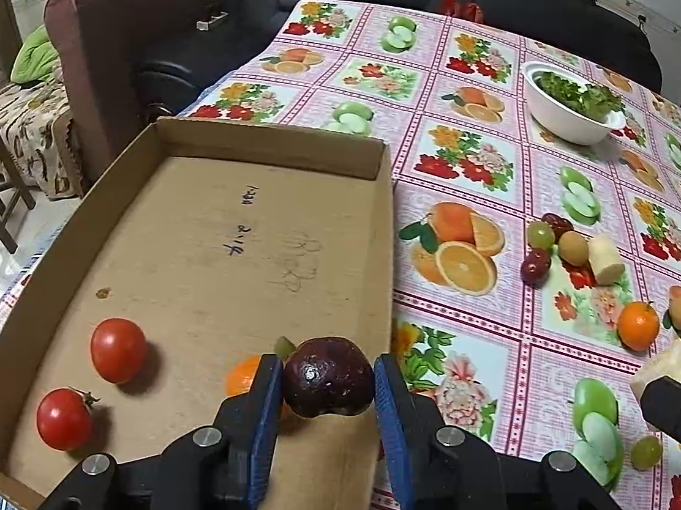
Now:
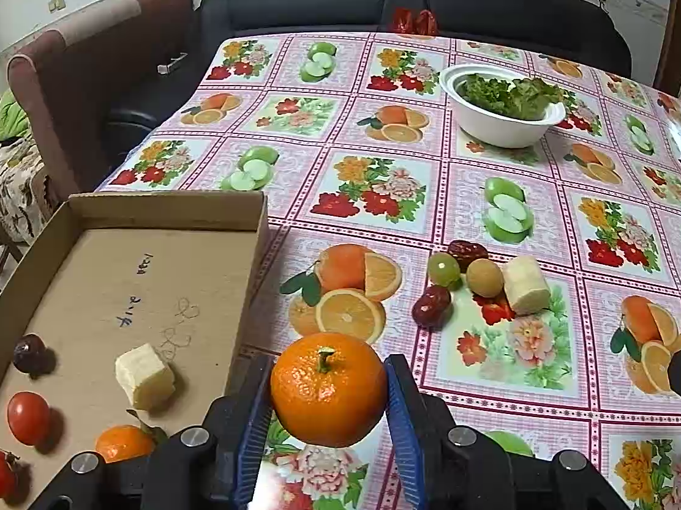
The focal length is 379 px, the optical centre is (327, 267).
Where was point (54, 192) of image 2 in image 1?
[77, 137]
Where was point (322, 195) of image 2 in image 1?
[422, 156]
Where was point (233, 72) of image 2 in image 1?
[312, 30]
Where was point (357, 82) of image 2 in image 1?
[436, 60]
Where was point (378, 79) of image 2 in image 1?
[456, 60]
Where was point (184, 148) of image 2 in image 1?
[270, 92]
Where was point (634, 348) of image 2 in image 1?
[678, 328]
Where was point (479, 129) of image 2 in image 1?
[553, 122]
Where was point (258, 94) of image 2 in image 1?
[339, 54]
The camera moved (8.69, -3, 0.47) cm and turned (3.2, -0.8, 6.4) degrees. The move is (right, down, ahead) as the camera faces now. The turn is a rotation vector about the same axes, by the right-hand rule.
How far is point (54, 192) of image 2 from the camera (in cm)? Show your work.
Match in image 1: (77, 137)
Lens distortion: too large to triangulate
Depth by eye ~ 122.9 cm
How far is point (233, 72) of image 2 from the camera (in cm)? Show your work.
Match in image 1: (312, 30)
Lens distortion: too large to triangulate
Depth by eye ~ 50.1 cm
